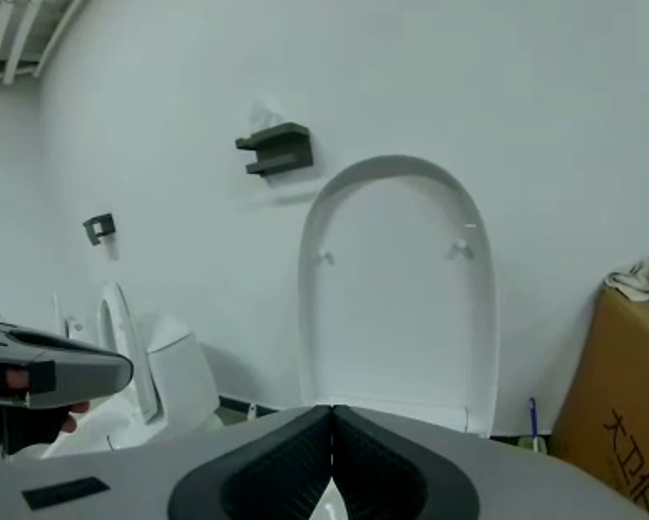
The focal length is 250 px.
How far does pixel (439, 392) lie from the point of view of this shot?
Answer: Its depth is about 42.9 cm.
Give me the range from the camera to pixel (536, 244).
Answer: The camera is 48.0 cm from pixel (536, 244).
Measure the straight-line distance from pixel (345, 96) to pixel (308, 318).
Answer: My estimate is 51.9 cm.
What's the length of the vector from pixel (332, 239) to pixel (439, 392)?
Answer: Straight line: 36.9 cm.
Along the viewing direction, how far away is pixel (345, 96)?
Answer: I'd say 55.3 cm.
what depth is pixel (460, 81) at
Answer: That's 44.9 cm.
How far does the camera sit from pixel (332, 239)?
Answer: The camera is 49.0 cm from pixel (332, 239).
